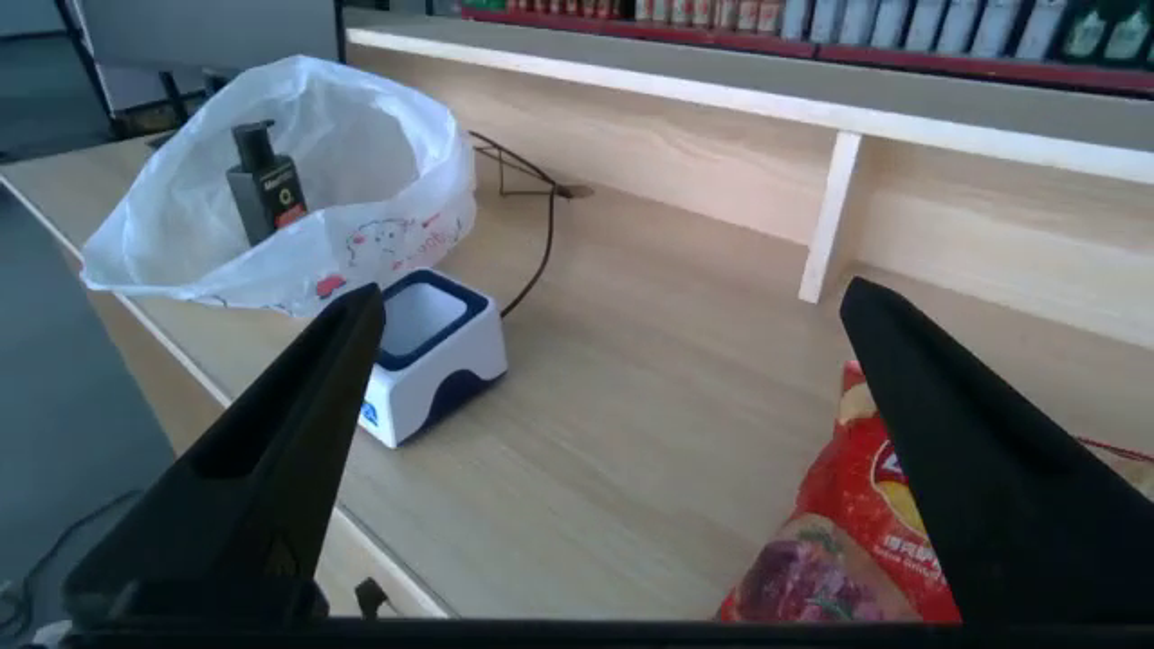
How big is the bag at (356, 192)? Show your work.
True span ~ 30.9 cm
Edge pixels: (144, 167), (475, 206)
Span in pixels = sqrt((475 - 144)**2 + (206 - 167)**2) = 333 px
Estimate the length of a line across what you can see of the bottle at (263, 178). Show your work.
True span ~ 6.2 cm
Edge pixels: (231, 190), (294, 168)
Span in pixels = sqrt((294 - 231)**2 + (190 - 168)**2) = 67 px
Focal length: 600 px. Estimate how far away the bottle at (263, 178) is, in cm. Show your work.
Depth = focal length * true span / span in pixels = 600 * 6.2 / 67 = 55.5 cm
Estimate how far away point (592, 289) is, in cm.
54.4
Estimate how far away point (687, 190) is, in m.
0.643
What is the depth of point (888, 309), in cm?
10.7
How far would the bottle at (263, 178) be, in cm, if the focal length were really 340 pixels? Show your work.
Depth = focal length * true span / span in pixels = 340 * 6.2 / 67 = 31.5 cm
